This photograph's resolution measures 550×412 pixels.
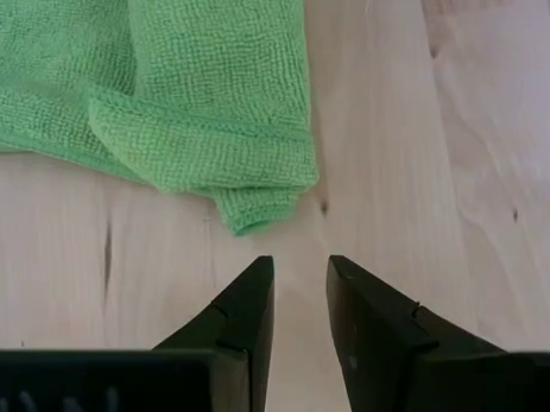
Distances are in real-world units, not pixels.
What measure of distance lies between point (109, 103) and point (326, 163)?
0.263 ft

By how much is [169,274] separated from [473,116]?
132 millimetres

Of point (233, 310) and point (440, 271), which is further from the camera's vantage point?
point (440, 271)

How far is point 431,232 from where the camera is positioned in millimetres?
144

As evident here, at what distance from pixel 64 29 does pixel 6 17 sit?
2.9cm

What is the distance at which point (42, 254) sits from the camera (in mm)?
153

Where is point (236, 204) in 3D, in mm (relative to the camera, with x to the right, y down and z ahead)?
(-13, 0, 132)

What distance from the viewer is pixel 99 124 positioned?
0.12 metres

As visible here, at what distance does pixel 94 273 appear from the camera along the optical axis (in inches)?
5.93

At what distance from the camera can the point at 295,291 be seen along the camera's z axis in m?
0.14

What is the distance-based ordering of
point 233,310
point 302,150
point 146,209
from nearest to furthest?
point 233,310 < point 302,150 < point 146,209

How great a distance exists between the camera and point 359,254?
0.14m

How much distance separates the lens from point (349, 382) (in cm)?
8.5

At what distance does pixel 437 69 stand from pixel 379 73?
2.2 centimetres

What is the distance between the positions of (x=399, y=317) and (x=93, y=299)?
0.411 feet

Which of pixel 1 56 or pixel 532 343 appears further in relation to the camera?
pixel 1 56

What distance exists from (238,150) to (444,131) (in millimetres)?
81

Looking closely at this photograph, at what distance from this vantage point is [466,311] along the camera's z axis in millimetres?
139

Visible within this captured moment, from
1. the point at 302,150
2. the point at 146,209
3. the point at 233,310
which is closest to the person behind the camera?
the point at 233,310

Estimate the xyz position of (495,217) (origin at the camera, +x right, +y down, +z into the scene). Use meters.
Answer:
(0.081, 0.004, 0.144)

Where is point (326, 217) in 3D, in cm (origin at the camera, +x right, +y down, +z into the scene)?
(1.9, 0.5, 14.8)

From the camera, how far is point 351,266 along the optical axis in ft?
0.32
